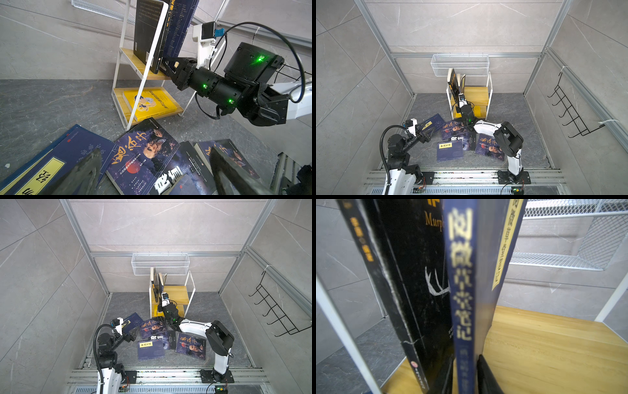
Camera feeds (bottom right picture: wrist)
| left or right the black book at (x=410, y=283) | Left |
